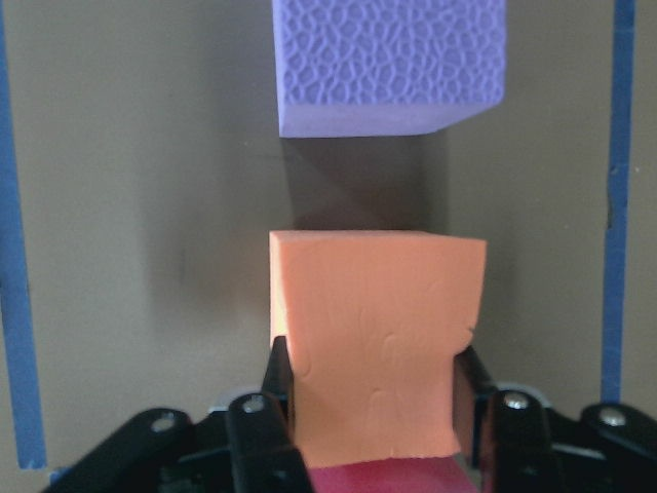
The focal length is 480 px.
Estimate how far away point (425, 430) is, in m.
0.139
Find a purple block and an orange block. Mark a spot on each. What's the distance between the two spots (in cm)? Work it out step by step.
Purple block: pixel (368, 67), depth ≈ 12.1 cm
Orange block: pixel (375, 308), depth ≈ 13.3 cm
Difference in the image plane ≈ 6.2 cm
Depth difference = 13.3 − 12.1 = 1.2 cm
Total distance = √(difference in the image plane² + depth difference²) = √(6.2² + 1.2²) = 6.3 cm
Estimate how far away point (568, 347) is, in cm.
21.2
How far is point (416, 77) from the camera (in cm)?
12.3
